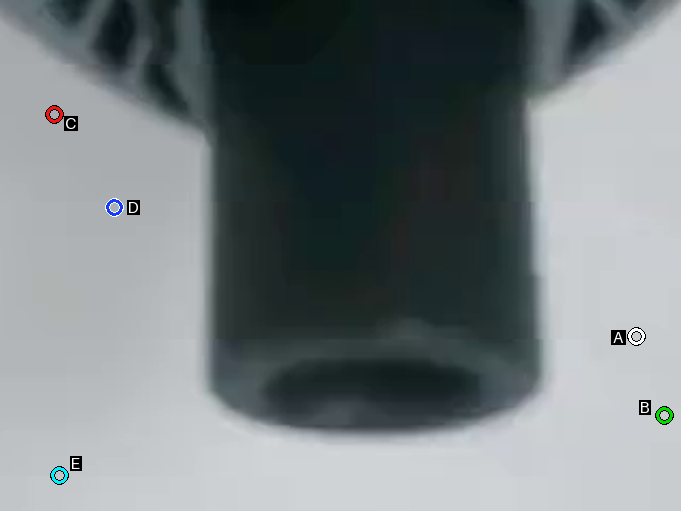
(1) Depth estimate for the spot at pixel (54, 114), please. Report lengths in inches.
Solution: 7.8 inches
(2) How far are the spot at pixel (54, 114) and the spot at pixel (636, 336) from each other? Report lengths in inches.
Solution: 4.7 inches
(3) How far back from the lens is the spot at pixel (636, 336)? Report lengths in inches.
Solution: 6.9 inches
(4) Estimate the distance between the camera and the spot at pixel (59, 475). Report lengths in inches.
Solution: 6.7 inches
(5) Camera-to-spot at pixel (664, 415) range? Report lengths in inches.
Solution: 6.7 inches
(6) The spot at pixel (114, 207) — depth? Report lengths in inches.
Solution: 7.5 inches
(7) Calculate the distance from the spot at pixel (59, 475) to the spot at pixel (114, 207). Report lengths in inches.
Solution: 2.1 inches
